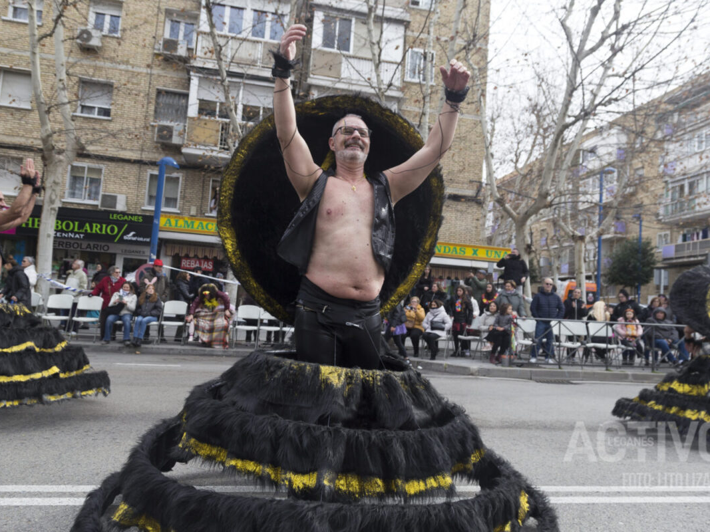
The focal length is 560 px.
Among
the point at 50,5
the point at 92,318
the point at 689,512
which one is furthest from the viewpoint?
the point at 50,5

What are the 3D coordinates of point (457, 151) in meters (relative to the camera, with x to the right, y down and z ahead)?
(4.50, -5.05, 24.73)

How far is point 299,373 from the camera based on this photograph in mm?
2170

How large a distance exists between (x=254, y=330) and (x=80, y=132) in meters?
12.9

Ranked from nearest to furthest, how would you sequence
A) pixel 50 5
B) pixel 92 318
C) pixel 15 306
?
1. pixel 15 306
2. pixel 92 318
3. pixel 50 5

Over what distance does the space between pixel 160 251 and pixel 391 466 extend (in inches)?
846

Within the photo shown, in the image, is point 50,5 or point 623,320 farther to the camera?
point 50,5

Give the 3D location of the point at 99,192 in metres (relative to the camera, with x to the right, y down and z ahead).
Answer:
(-10.15, -2.92, 22.00)

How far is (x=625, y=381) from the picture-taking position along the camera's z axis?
11974 mm

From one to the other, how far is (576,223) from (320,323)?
1145 inches

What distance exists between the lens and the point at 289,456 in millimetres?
1954

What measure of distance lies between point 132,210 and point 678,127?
19895 millimetres

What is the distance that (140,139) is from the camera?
21787mm

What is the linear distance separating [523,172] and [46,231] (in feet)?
73.8

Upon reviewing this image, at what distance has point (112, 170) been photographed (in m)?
21.9

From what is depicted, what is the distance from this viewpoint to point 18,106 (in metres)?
21.3

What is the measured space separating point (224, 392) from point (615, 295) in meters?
51.7

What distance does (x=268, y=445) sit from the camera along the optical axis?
1.98 metres

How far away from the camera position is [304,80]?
892 inches

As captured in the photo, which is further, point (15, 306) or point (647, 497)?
point (15, 306)

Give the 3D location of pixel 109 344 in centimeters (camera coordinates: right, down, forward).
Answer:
(-551, 176, 1244)

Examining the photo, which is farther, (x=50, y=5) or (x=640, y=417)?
(x=50, y=5)

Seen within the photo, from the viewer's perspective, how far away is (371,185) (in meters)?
2.80
